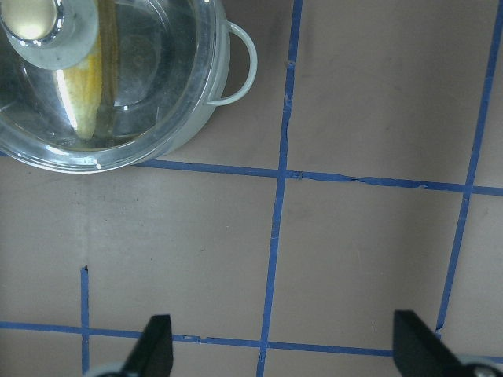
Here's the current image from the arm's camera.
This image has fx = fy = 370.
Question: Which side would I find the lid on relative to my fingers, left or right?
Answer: left

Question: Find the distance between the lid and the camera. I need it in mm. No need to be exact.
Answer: approx. 343 mm

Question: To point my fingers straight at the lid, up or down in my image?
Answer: up

